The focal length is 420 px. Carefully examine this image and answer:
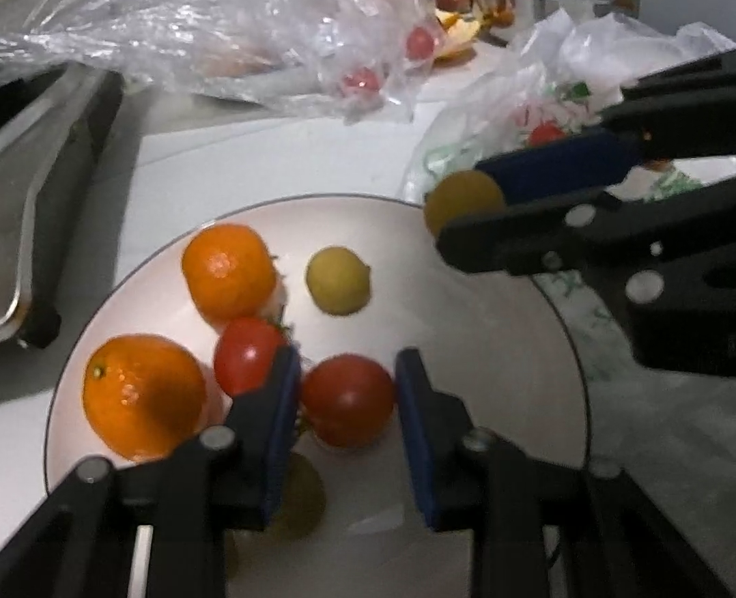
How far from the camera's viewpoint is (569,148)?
110mm

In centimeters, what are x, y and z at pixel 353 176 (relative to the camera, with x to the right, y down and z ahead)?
(-0.8, -7.0, 23.2)

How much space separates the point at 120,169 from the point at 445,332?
285 mm

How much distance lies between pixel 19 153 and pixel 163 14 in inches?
7.10

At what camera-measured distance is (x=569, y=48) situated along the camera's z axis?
0.168m

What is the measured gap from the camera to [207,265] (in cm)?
13.6

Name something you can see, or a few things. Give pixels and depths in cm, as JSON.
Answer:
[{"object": "yellow fruit", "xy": [338, 279], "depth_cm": 14.9}, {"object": "red tomato", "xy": [347, 408], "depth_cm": 11.2}, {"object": "brownish-yellow round fruit", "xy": [461, 209], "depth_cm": 12.1}, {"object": "white plate", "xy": [421, 580], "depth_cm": 9.8}, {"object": "small tomato", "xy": [248, 355], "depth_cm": 12.6}]

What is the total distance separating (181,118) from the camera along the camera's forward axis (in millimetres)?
322

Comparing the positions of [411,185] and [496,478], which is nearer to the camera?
[496,478]

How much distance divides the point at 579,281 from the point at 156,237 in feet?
0.735

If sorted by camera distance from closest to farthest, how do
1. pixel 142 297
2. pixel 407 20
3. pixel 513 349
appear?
pixel 513 349 → pixel 142 297 → pixel 407 20

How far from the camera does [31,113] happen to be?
176 millimetres

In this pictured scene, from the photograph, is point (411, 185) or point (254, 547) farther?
point (411, 185)

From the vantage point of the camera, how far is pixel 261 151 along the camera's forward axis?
264mm

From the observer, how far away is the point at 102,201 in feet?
0.836

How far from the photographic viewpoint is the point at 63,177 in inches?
7.49

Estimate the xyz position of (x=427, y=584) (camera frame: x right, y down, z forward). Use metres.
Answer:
(0.018, 0.080, 0.096)

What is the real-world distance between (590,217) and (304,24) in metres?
0.248
